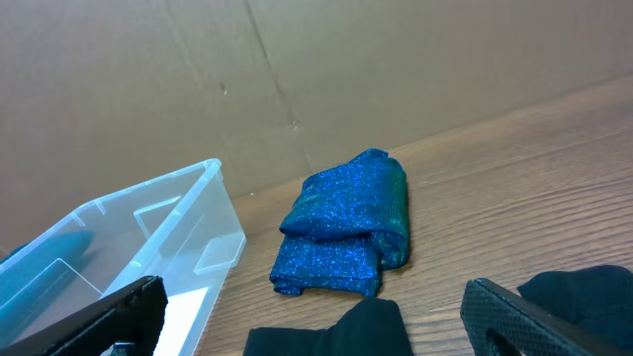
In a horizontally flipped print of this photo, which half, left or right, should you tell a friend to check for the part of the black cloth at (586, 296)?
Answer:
left
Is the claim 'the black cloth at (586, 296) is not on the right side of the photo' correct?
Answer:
no
